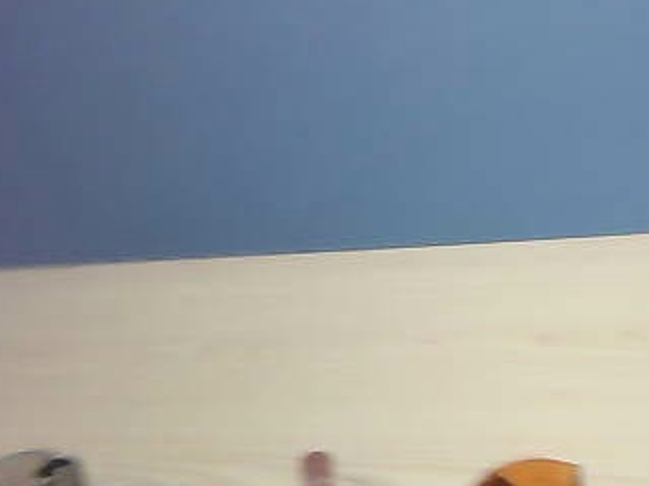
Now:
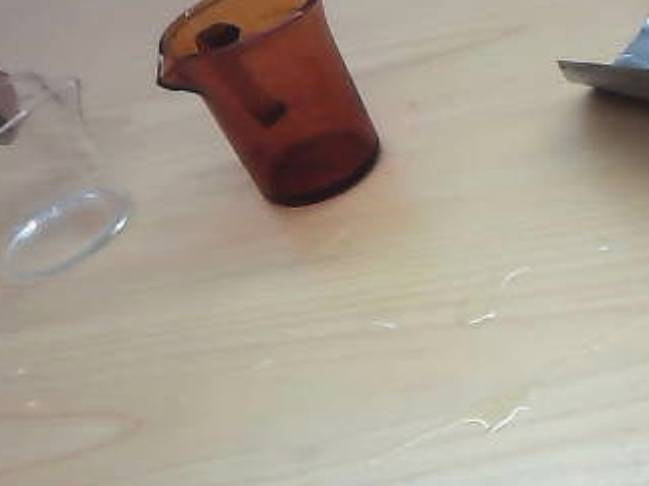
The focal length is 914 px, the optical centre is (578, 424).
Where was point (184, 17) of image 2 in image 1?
[480, 481]
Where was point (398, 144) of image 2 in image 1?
out of view
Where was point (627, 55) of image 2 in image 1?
out of view
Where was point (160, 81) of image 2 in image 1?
out of view
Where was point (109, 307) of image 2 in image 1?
out of view
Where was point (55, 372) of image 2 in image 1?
out of view
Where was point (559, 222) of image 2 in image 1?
out of view
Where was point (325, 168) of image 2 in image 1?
out of view
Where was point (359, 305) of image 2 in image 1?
out of view
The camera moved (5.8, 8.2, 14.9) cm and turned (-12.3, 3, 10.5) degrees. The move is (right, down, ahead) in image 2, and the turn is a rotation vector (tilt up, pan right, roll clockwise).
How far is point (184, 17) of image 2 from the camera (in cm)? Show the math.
In image 1: (480, 481)
Lens distortion: small
Corrected for the turn = (480, 481) rotated by (12.3, -3, -10.5) degrees = (425, 306)
Parallax in y = 306 - 17 = 289 px
Pixels from centre = 306 - 424 = -118 px
Depth = (focal length · move down - pixels from centre · move ahead) / parallax = (914 · 8.2 - (-118) · 14.9) / 289 = (7494.8 - (-1758.2)) / 289 = 9253 / 289 = 32.0 cm
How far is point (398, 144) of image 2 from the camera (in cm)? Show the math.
In image 1: out of view, so can't triangulate
Depth ≈ 35.4 cm
